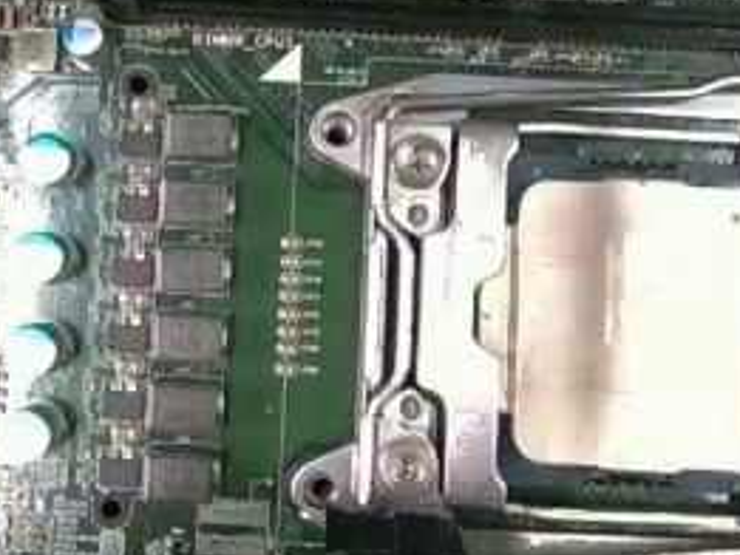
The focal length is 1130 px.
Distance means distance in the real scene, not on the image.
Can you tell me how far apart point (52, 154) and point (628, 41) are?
94 mm

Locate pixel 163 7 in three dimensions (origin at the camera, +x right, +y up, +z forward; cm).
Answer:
(-3.3, 4.3, 17.5)

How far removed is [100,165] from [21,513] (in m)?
0.06

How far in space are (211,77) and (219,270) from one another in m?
0.03

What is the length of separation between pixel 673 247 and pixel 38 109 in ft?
0.34

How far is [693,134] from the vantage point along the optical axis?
7.05 inches

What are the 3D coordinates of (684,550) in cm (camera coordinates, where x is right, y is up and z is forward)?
(4.8, -4.2, 18.2)

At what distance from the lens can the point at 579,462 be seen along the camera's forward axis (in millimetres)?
175

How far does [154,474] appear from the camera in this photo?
172mm

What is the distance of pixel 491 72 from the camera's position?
0.18 meters

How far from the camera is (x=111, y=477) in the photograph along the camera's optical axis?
0.583ft

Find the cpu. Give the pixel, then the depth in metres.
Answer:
(645, 321), 0.176 metres

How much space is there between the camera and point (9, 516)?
0.18m

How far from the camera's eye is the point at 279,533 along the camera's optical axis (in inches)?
7.09

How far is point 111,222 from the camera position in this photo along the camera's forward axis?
17.8 cm
